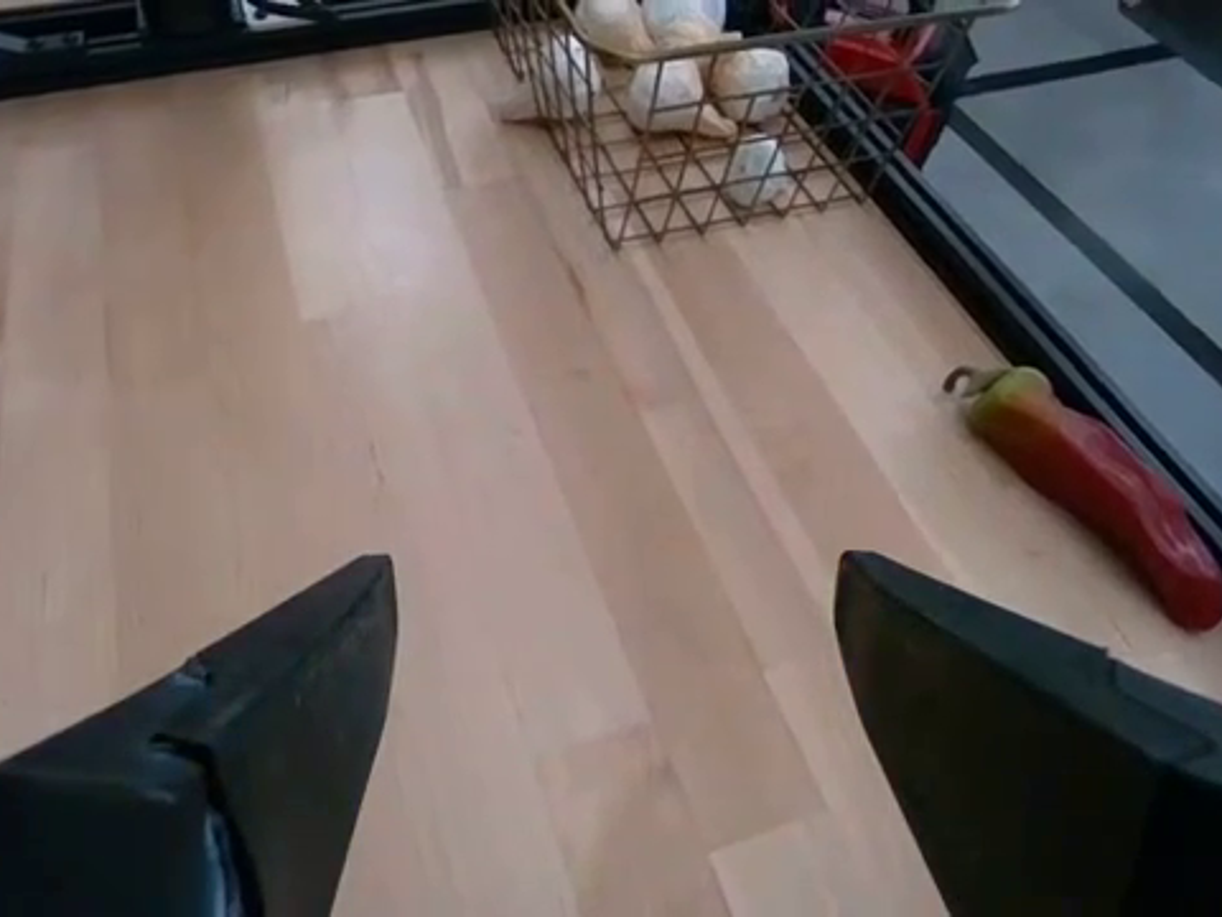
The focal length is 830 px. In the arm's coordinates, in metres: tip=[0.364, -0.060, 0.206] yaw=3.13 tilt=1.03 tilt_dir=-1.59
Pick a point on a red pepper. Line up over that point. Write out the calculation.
Red pepper: at (1067, 454)
Spot straight below the gripper: (558, 900)
Gap right in the picture ≈ 0.217 m
Gap up in the picture ≈ 0.164 m
Picture right, in the arm's axes = (cos(yaw), sin(yaw)) = (cos(3.13), sin(3.13)) = (-1.000, 0.012)
Picture up, in the arm's axes = (-sin(yaw), cos(yaw)) = (-0.012, -1.000)
Move = gap right · picture right + gap up · picture up = 0.217 · (-1.000, 0.012) + 0.164 · (-0.012, -1.000) = (-0.219, -0.161) m
Target = tip + move = (0.364, -0.060) + (-0.219, -0.161) = (0.145, -0.221) m
Distance to move = √((-0.219)² + (-0.161)²) = 0.272 m
Lined up before the move (within 0.02 m)? 0.272 ≥ 0.02, so no
